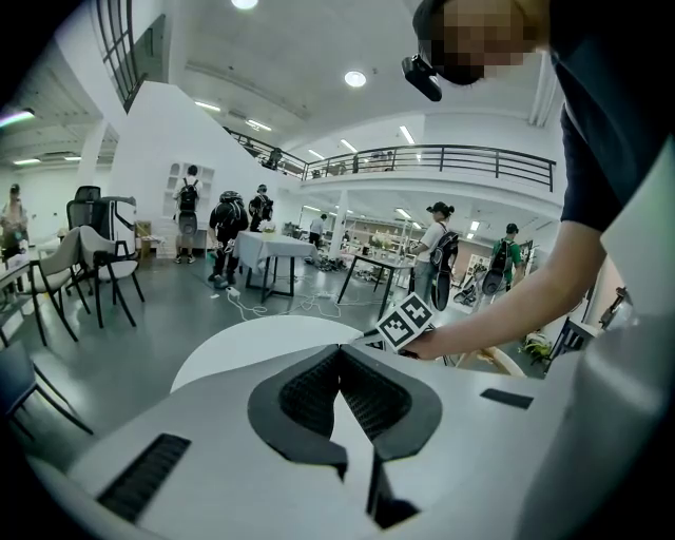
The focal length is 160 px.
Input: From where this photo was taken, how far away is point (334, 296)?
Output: 2561 mm
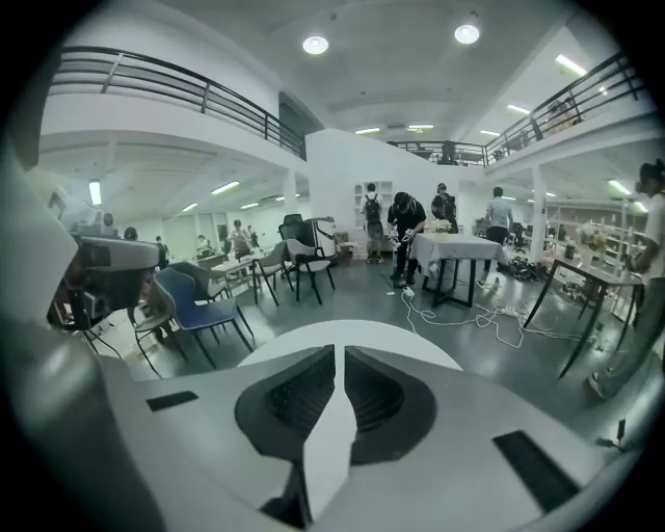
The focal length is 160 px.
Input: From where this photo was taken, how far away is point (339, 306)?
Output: 1906 mm
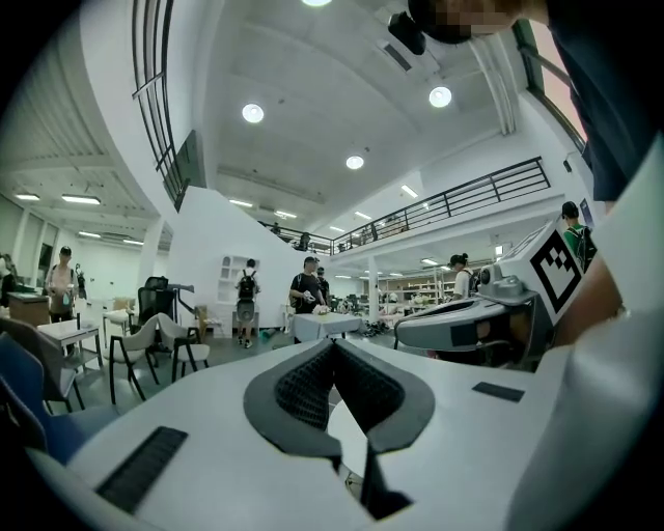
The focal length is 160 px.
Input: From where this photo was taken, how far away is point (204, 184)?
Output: 4941 mm
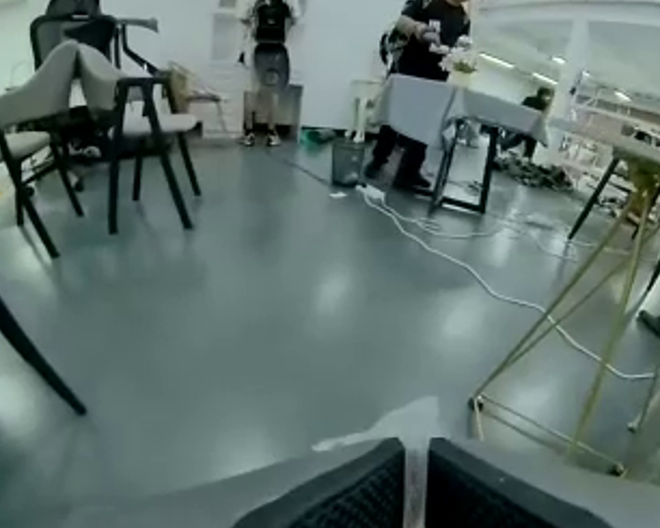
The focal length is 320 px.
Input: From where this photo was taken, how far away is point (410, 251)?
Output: 1531 mm
